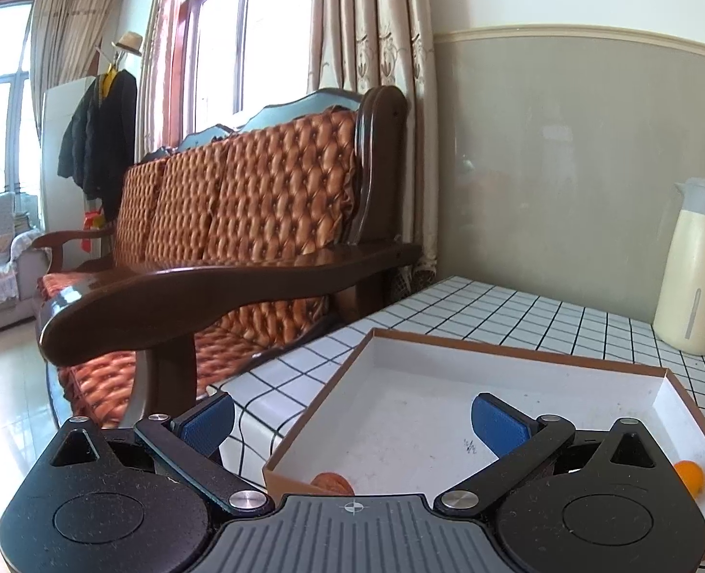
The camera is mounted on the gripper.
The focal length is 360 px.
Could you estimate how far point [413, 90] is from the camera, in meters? Around 0.704 m.
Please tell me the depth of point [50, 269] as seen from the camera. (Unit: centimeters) Somewhere near 135.5 cm.
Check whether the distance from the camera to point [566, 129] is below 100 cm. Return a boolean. true
